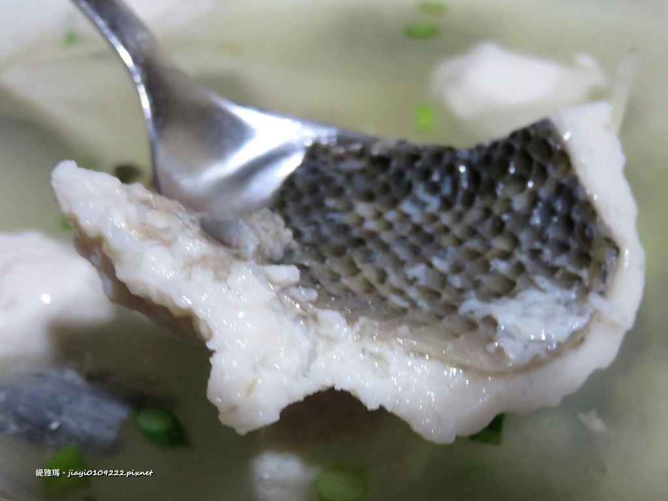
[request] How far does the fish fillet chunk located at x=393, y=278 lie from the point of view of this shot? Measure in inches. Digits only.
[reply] 4.0
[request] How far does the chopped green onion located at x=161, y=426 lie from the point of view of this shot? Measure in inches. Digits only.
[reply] 4.3
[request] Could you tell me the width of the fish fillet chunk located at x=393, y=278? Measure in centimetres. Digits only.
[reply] 3.0
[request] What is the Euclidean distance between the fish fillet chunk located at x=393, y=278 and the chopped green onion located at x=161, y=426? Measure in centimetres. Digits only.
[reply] 3.4
